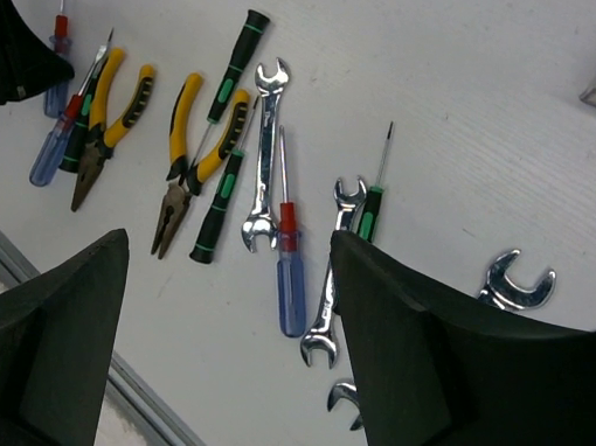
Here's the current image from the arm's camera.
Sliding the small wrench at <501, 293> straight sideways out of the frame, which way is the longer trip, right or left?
left
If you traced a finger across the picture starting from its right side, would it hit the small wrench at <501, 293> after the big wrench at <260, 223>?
no
